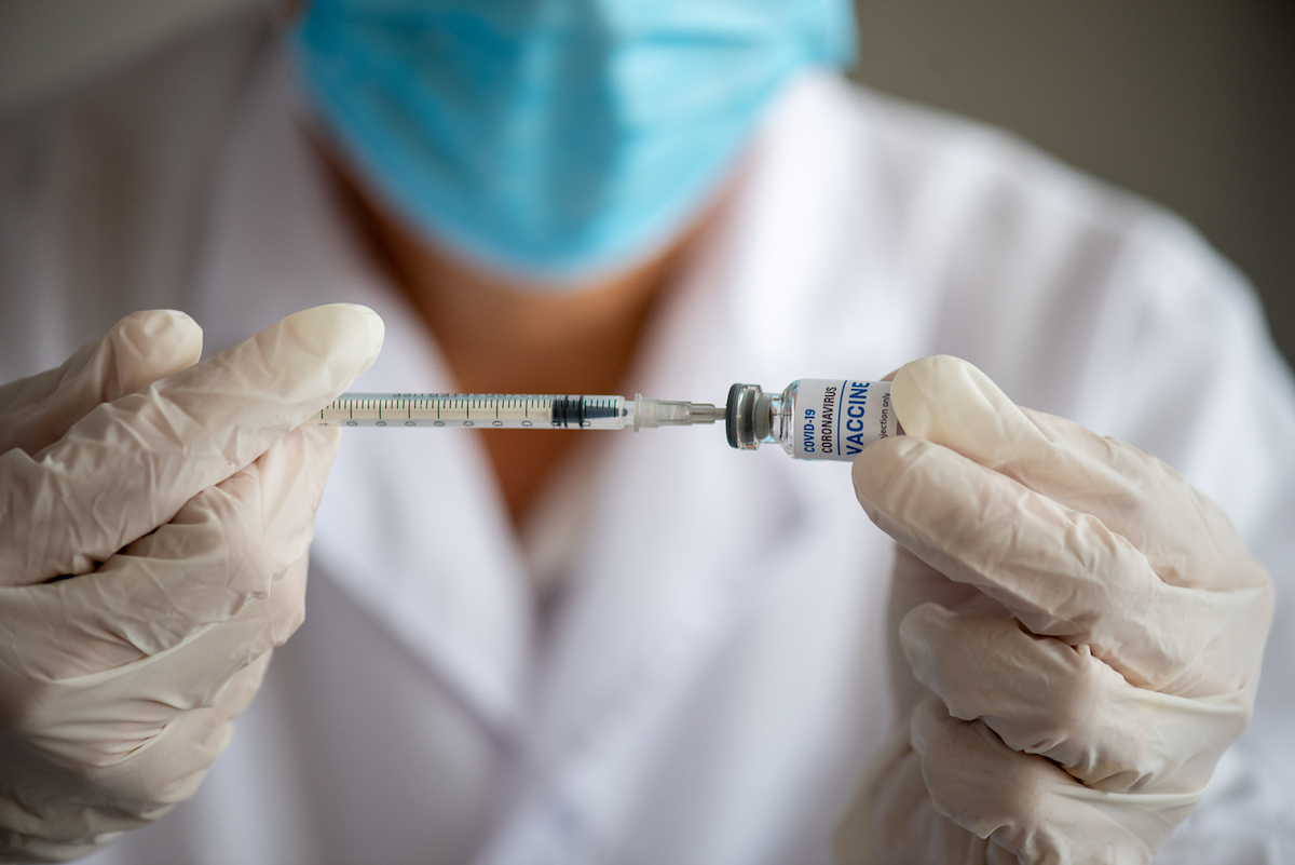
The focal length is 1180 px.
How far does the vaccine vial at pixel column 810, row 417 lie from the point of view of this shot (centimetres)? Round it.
21 centimetres

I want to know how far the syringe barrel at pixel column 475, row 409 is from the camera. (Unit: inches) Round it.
9 inches

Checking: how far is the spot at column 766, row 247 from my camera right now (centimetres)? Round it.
32 centimetres

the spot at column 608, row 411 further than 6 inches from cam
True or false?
true

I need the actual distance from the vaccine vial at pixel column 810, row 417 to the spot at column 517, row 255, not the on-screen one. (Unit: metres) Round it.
0.12 metres

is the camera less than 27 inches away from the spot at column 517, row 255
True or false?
true

